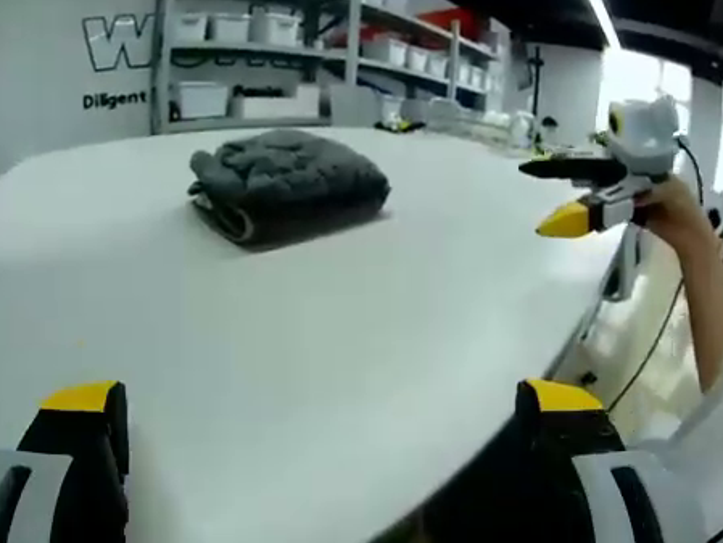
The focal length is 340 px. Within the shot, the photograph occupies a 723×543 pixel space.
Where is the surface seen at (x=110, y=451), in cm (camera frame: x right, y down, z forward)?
(-6.4, 5.1, 6.4)

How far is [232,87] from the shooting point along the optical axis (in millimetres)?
2439

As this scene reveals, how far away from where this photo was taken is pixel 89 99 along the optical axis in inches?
65.94

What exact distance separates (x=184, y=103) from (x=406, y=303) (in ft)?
7.903

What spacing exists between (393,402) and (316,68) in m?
3.347

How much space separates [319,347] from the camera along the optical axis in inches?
6.93

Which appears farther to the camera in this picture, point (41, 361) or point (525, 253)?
point (525, 253)

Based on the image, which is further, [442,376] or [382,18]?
[382,18]

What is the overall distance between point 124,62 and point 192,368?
9.174ft

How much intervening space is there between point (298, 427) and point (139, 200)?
14.09 inches

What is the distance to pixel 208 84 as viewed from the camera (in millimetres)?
1980

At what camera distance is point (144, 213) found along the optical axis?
0.310 meters

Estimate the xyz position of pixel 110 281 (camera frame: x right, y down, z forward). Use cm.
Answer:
(-17.6, 1.1, 19.5)

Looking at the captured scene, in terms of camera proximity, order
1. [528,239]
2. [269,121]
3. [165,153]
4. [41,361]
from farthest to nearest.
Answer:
[269,121] → [165,153] → [528,239] → [41,361]

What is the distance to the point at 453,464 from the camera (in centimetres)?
11.9

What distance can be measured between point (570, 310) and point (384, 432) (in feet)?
0.606

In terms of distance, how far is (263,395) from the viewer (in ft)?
0.464

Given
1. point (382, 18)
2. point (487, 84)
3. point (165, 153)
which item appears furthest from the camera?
point (487, 84)

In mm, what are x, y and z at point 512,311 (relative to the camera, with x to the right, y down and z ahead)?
(107, 30, 225)

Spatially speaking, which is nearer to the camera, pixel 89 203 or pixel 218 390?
pixel 218 390

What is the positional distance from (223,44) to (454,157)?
190.1 cm

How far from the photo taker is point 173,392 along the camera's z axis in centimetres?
13.1

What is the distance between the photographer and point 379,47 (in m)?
2.763
